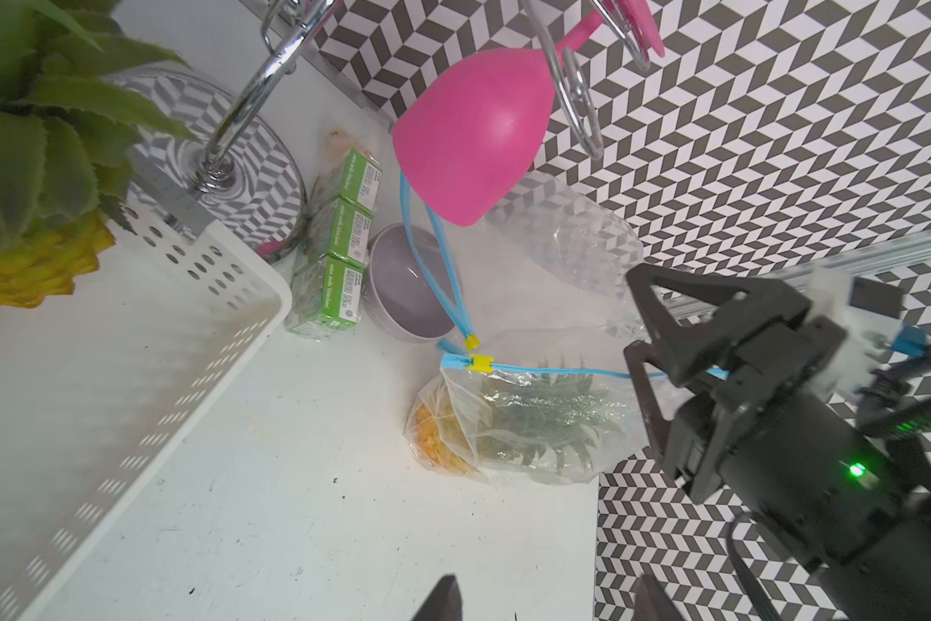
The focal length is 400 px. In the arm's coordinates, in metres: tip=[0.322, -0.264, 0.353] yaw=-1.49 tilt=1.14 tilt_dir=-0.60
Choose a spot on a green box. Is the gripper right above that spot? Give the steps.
Green box: pixel (349, 181)
Spot straight below the gripper: (141, 525)
Error right in the picture ≈ 0.063 m
Error up in the picture ≈ 0.269 m
Picture right, in the arm's axes = (cos(yaw), sin(yaw)) = (cos(-1.49), sin(-1.49)) = (0.081, -0.997)
Picture up, in the arm's axes = (-sin(yaw), cos(yaw)) = (0.997, 0.081)
Move = error right × picture right + error up × picture up = 0.063 × (0.081, -0.997) + 0.269 × (0.997, 0.081) = (0.273, -0.041) m
Target = tip + move = (0.322, -0.264) + (0.273, -0.041) = (0.595, -0.305) m
Length of the move = √(0.273² + (-0.041)²) = 0.276 m
Lined up (within 0.02 m)? 0.276 ≥ 0.02, so no
